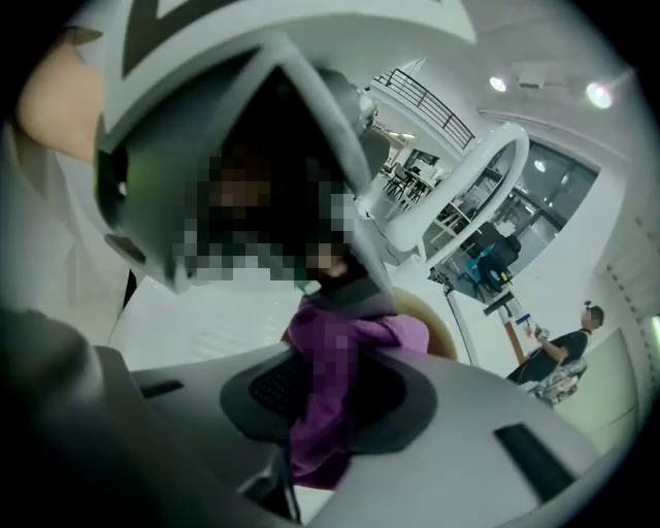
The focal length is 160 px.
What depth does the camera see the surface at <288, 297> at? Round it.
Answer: The camera is 28cm from the surface at <288, 297>.
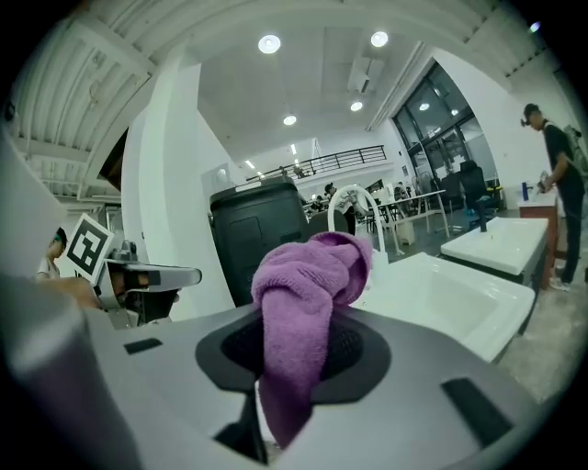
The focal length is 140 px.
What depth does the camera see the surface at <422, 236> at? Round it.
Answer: The camera is 180cm from the surface at <422, 236>.
